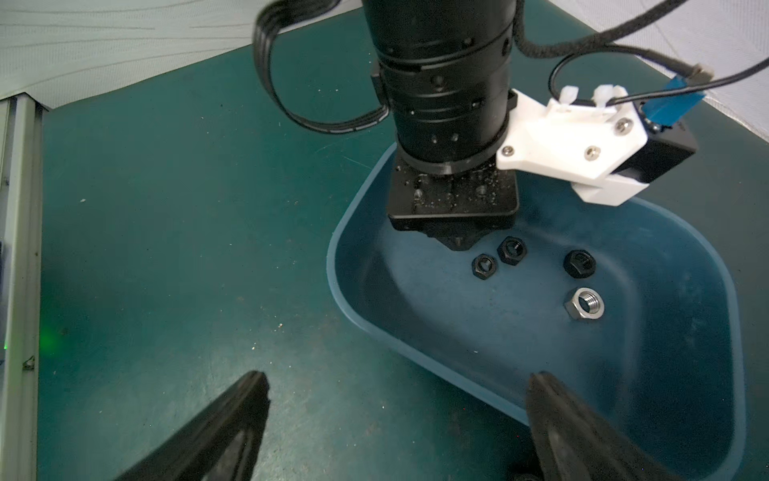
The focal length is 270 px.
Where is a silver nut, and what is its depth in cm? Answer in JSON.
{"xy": [583, 306], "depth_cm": 22.8}
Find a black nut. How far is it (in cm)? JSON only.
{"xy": [578, 261], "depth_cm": 23.9}
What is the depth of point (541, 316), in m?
0.229
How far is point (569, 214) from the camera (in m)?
0.242
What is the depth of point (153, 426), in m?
0.193
